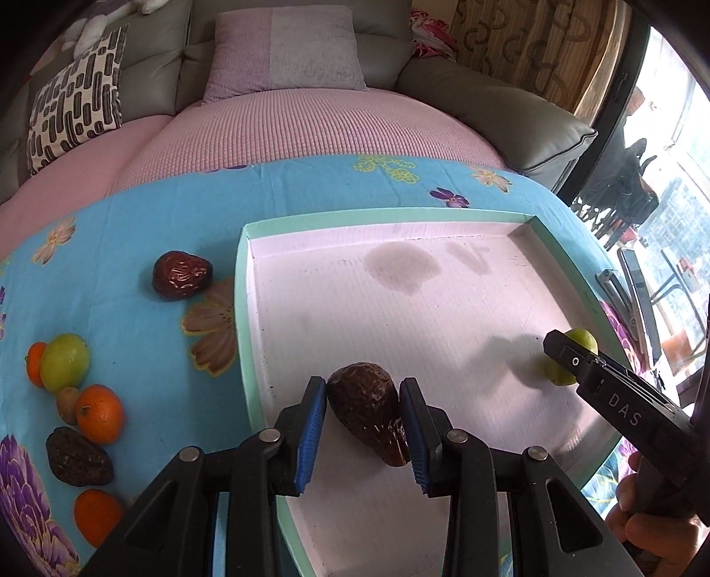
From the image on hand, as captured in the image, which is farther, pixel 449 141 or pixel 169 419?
pixel 449 141

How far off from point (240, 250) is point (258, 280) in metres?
0.029

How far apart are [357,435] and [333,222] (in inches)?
5.52

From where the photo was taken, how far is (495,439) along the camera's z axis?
0.140 metres

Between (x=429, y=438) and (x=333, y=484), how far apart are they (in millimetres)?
71

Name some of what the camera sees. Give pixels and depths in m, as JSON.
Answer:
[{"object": "wrinkled brown date", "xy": [371, 415], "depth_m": 0.106}]

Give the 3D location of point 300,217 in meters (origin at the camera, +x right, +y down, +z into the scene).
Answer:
(-0.040, -0.064, 0.173)

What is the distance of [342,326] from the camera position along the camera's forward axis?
16.6 cm

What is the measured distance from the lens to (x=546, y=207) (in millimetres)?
335

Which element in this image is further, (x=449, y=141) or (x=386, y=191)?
(x=449, y=141)

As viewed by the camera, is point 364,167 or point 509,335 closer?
point 509,335

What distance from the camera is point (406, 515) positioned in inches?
4.40

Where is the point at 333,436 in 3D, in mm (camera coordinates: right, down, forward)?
(-14, 64, 130)

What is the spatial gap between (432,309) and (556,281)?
0.165 meters

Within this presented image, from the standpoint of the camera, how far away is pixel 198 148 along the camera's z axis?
286mm

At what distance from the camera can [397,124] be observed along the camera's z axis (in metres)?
0.385

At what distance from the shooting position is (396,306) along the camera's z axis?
0.181 meters

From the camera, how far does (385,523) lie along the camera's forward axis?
0.355ft
